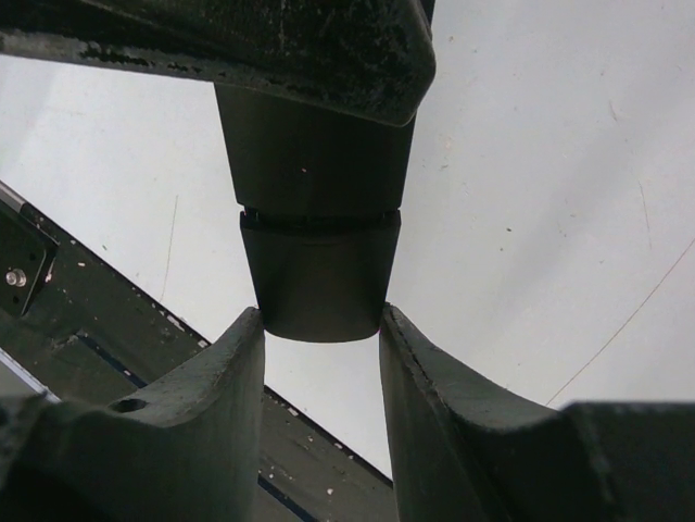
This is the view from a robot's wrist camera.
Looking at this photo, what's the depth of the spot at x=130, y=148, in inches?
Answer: 12.1 inches.
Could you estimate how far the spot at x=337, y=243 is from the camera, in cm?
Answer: 11.5 centimeters.
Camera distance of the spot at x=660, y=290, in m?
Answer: 0.244 meters.
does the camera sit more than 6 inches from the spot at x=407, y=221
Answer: Yes.
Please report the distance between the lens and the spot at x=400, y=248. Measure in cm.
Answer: 27.4 centimeters.
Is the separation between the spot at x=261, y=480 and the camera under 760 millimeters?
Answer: Yes.
